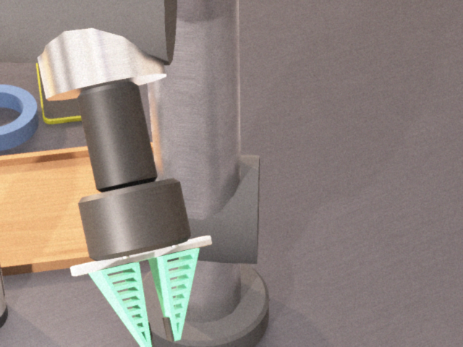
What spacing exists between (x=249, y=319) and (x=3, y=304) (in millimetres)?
257

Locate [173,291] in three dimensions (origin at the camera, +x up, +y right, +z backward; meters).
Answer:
(-0.077, -0.038, -0.838)

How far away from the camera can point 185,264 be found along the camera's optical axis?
0.839 m

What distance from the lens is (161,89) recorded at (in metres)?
1.075

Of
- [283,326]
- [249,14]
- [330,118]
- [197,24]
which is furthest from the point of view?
[249,14]

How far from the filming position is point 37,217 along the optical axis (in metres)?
1.468

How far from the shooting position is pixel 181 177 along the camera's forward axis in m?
1.153

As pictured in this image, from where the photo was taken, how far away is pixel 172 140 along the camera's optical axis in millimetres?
1119

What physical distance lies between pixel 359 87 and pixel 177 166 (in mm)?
580

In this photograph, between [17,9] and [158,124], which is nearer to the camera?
[17,9]

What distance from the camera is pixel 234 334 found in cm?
128.0

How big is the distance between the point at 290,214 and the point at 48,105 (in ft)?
1.196

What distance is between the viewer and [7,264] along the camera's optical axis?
54.79 inches

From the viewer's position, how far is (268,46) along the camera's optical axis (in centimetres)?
174.6

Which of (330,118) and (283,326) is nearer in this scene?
(283,326)

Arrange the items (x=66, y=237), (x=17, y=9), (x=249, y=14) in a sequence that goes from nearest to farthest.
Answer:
(x=17, y=9)
(x=66, y=237)
(x=249, y=14)

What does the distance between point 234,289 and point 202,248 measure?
0.092 metres

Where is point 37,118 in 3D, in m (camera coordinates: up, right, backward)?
(0.068, -0.243, -1.602)

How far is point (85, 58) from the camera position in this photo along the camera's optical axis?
804 mm

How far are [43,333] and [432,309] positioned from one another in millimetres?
410

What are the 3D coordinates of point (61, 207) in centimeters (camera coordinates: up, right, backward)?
(-3.9, -19.7, -148.2)

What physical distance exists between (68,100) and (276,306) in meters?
0.444
